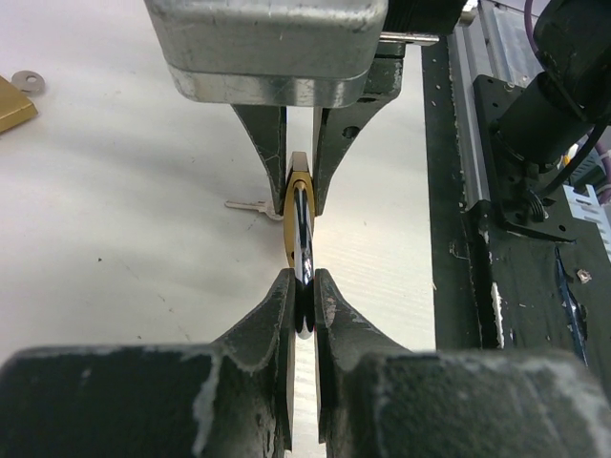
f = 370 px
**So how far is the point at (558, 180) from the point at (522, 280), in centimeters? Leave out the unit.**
8.8

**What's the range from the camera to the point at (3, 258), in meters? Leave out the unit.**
0.200

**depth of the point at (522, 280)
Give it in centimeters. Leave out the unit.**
27.4

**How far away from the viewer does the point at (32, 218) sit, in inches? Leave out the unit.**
8.5

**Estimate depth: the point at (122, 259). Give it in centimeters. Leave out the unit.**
21.5

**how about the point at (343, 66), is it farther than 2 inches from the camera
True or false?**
True

